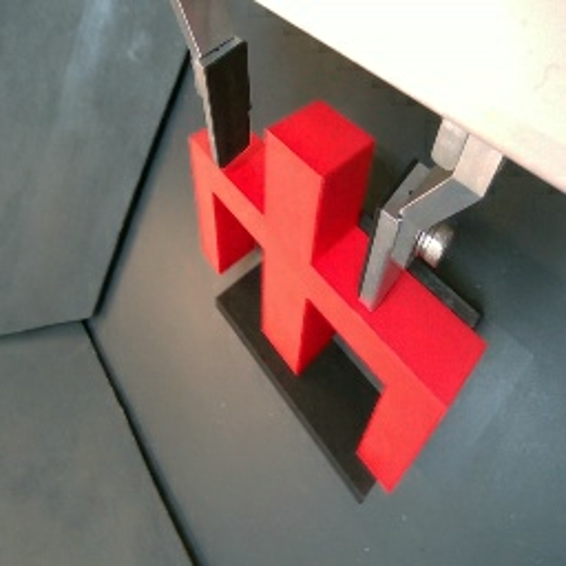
depth of pixel (500, 312) (cm) = 16.6
estimated depth of pixel (173, 122) (cm) = 30.2
lens-to-pixel (91, 100) distance (cm) = 29.0
pixel (173, 323) camera range (cm) = 29.2
range to pixel (18, 29) (cm) = 27.3
pixel (197, 357) depth value (cm) = 27.5
pixel (202, 315) depth from viewpoint (cm) = 27.4
